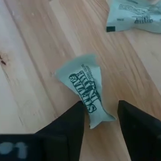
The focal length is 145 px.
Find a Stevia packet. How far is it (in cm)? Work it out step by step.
Pixel: (86, 89)
Endpoints: (72, 59), (99, 123)
Size in the image = √((99 − 72)² + (123 − 59)²) = 69 px
Actual size ≈ 5.2 cm
Distance = focal length × actual size ÷ size in the image = 145 × 5.2 ÷ 69 = 10.9 cm
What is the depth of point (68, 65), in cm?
11.3
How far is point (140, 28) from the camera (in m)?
0.113
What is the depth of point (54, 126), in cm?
6.6
